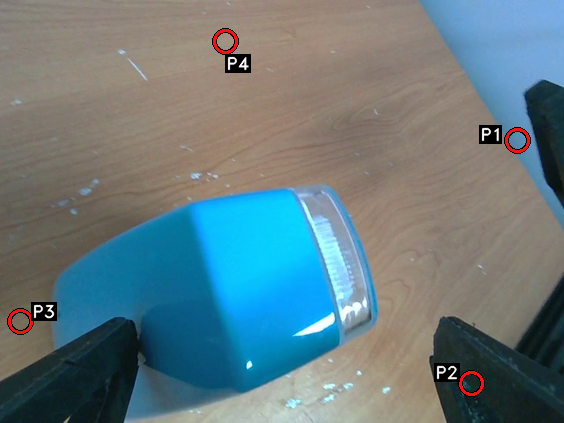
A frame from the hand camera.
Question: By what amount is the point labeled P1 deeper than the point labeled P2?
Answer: About 0.483 metres.

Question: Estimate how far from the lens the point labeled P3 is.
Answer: Looks like 0.204 metres.

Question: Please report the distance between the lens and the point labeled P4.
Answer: I'd estimate 0.345 metres.

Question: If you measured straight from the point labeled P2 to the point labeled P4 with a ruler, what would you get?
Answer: Around 0.355 metres.

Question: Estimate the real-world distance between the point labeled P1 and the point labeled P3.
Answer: Close to 0.676 metres.

